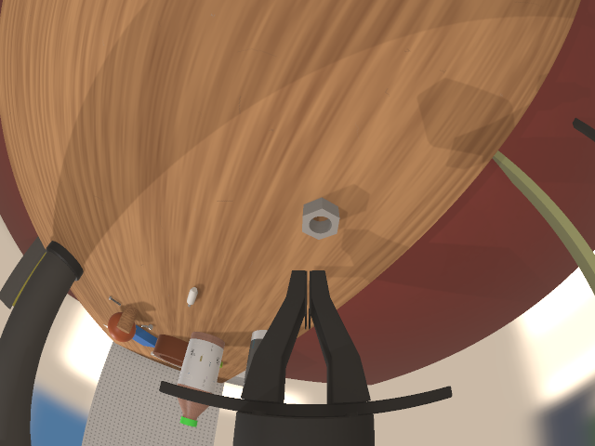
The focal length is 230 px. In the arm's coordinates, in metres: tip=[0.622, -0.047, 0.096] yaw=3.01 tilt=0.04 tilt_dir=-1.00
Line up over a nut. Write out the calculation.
Nut: pixel (320, 227)
Spot straight below the gripper: (310, 212)
Error right in the picture ≈ 0.007 m
Error up in the picture ≈ -0.009 m
Picture right, in the arm's axes = (cos(yaw), sin(yaw)) = (cos(3.01), sin(3.01)) = (-0.991, 0.131)
Picture up, in the arm's axes = (-sin(yaw), cos(yaw)) = (-0.131, -0.991)
Move = error right × picture right + error up × picture up = 0.007 × (-0.991, 0.131) + (-0.009) × (-0.131, -0.991) = (-0.006, 0.010) m
New position = tip + move = (0.622, -0.047) + (-0.006, 0.010) = (0.616, -0.037) m
Length of the move = √((-0.006)² + 0.010²) = 0.012 m
Already lined up (within 0.02 m)? 0.012 < 0.02, so yes
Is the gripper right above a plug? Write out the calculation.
Plug: pixel (191, 296)
Spot straight below the gripper: (310, 212)
Error right in the picture ≈ -0.143 m
Error up in the picture ≈ -0.128 m
Picture right, in the arm's axes = (cos(yaw), sin(yaw)) = (cos(3.01), sin(3.01)) = (-0.991, 0.131)
Picture up, in the arm's axes = (-sin(yaw), cos(yaw)) = (-0.131, -0.991)
Move = error right × picture right + error up × picture up = -0.143 × (-0.991, 0.131) + (-0.128) × (-0.131, -0.991) = (0.158, 0.108) m
New position = tip + move = (0.622, -0.047) + (0.158, 0.108) = (0.780, 0.061) m
Length of the move = √(0.158² + 0.108²) = 0.191 m
Lined up (within 0.02 m)? 0.191 ≥ 0.02, so no
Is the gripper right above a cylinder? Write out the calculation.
Cylinder: pixel (127, 319)
Spot straight below the gripper: (310, 212)
Error right in the picture ≈ -0.330 m
Error up in the picture ≈ -0.232 m
Picture right, in the arm's axes = (cos(yaw), sin(yaw)) = (cos(3.01), sin(3.01)) = (-0.991, 0.131)
Picture up, in the arm's axes = (-sin(yaw), cos(yaw)) = (-0.131, -0.991)
Move = error right × picture right + error up × picture up = -0.330 × (-0.991, 0.131) + (-0.232) × (-0.131, -0.991) = (0.357, 0.187) m
New position = tip + move = (0.622, -0.047) + (0.357, 0.187) = (0.979, 0.140) m
Length of the move = √(0.357² + 0.187²) = 0.403 m
Lined up (within 0.02 m)? 0.403 ≥ 0.02, so no
